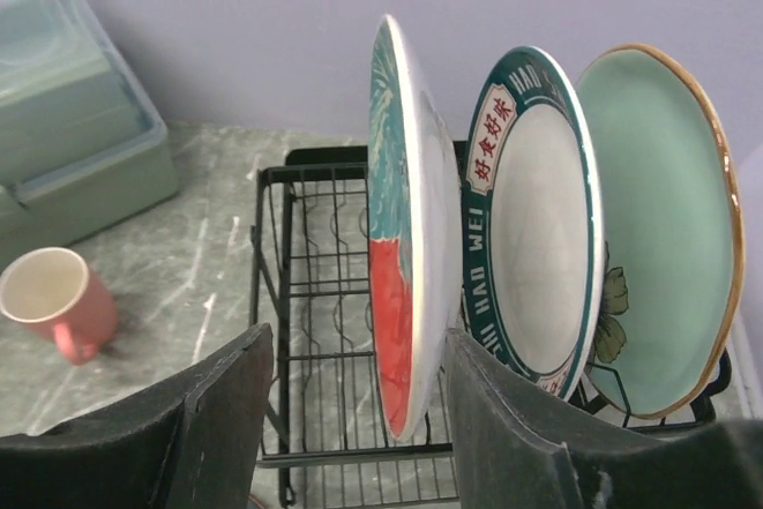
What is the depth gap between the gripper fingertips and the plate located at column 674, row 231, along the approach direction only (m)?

Around 0.080 m forward.

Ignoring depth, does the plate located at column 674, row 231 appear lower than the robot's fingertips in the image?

No.

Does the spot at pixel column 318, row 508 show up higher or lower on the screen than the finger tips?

In the photo, the spot at pixel column 318, row 508 appears lower than the finger tips.

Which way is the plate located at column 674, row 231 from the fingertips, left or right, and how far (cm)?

Just about 14.1 cm to the right.

